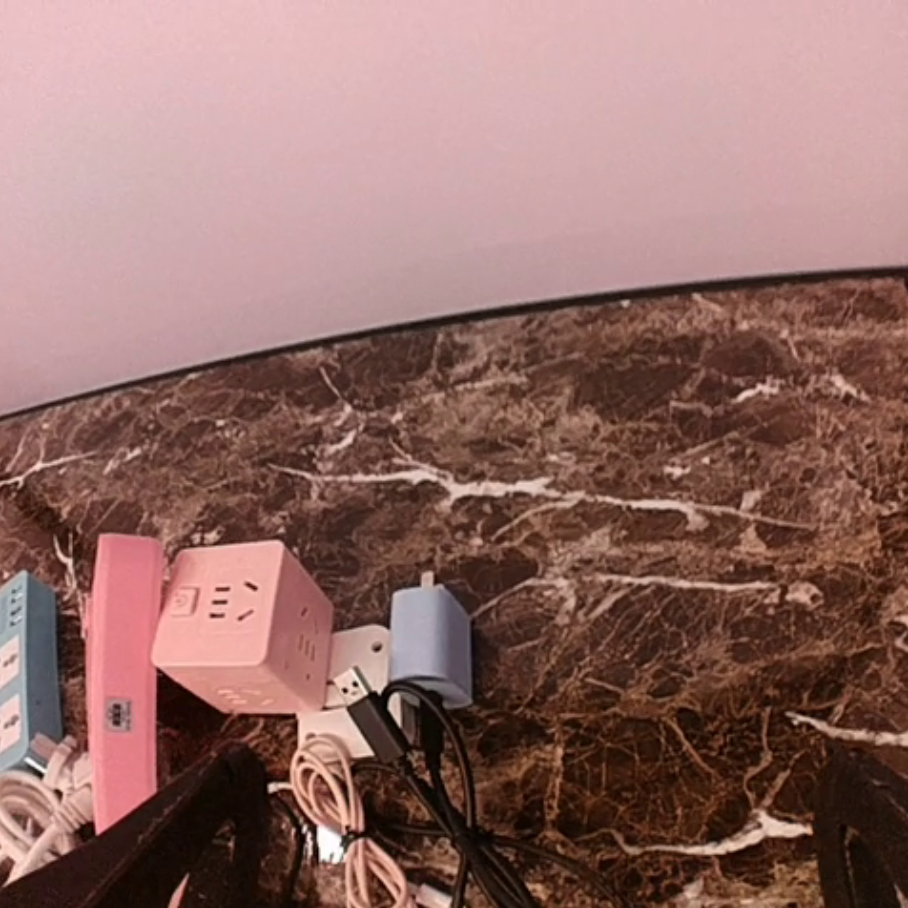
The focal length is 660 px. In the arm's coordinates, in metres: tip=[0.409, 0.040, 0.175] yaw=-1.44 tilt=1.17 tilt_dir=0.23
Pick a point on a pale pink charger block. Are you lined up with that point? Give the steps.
Pale pink charger block: at (247, 620)
Spot straight below the gripper: (645, 870)
Offset right in the picture ≈ -0.146 m
Offset up in the picture ≈ 0.088 m
Picture right, in the arm's axes = (cos(yaw), sin(yaw)) = (cos(-1.44), sin(-1.44)) = (0.130, -0.991)
Picture up, in the arm's axes = (-sin(yaw), cos(yaw)) = (0.991, 0.130)
Move = offset right × picture right + offset up × picture up = -0.146 × (0.130, -0.991) + 0.088 × (0.991, 0.130) = (0.068, 0.156) m
New position = tip + move = (0.409, 0.040) + (0.068, 0.156) = (0.477, 0.196) m
Distance to move = √(0.068² + 0.156²) = 0.170 m
Lined up (within 0.02 m)? 0.170 ≥ 0.02, so no
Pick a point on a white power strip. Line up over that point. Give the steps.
White power strip: at (361, 647)
Spot straight below the gripper: (645, 870)
Offset right in the picture ≈ -0.124 m
Offset up in the picture ≈ 0.102 m
Picture right, in the arm's axes = (cos(yaw), sin(yaw)) = (cos(-1.44), sin(-1.44)) = (0.130, -0.991)
Picture up, in the arm's axes = (-sin(yaw), cos(yaw)) = (0.991, 0.130)
Move = offset right × picture right + offset up × picture up = -0.124 × (0.130, -0.991) + 0.102 × (0.991, 0.130) = (0.085, 0.136) m
New position = tip + move = (0.409, 0.040) + (0.085, 0.136) = (0.494, 0.176) m
Distance to move = √(0.085² + 0.136²) = 0.160 m
Lined up before the move (within 0.02 m)? 0.160 ≥ 0.02, so no
